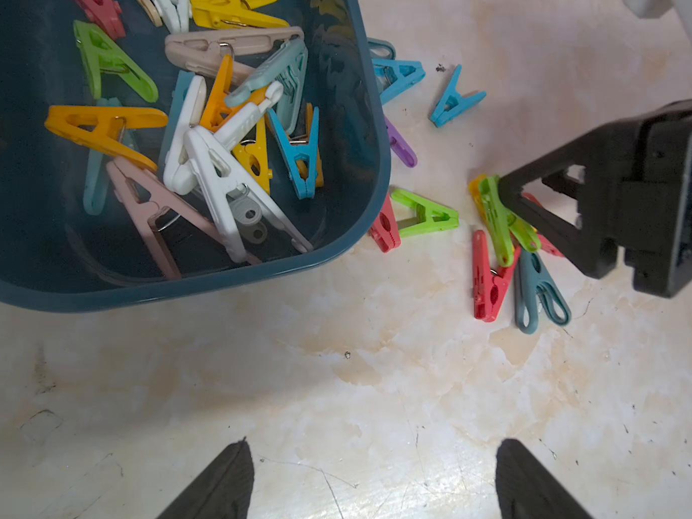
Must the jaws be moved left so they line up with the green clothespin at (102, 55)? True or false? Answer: true
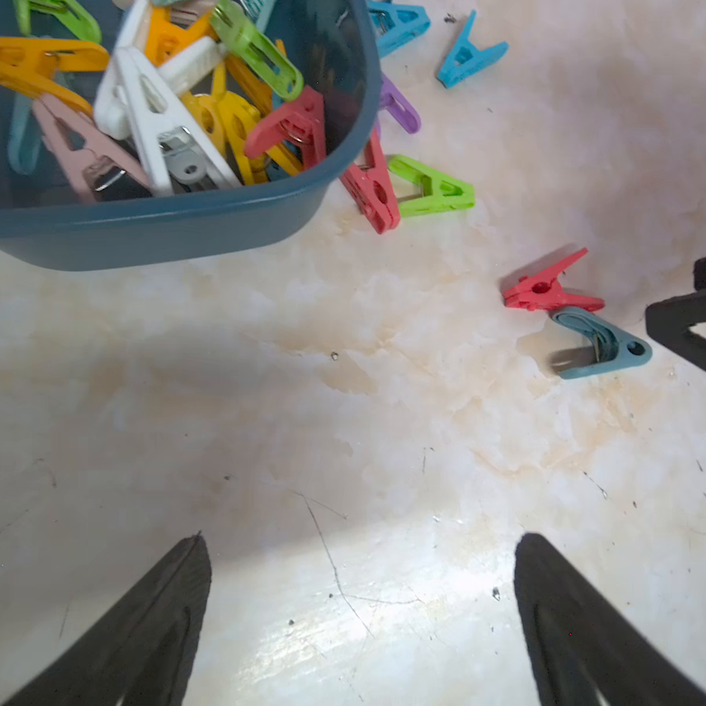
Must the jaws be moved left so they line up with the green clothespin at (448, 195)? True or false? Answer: false
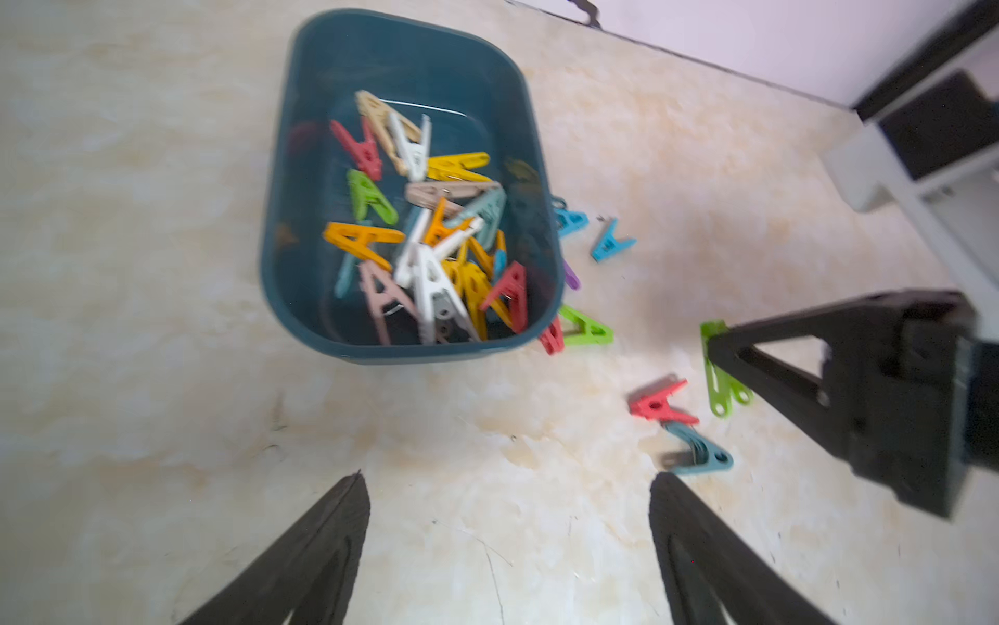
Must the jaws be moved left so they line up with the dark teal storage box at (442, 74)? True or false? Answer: true
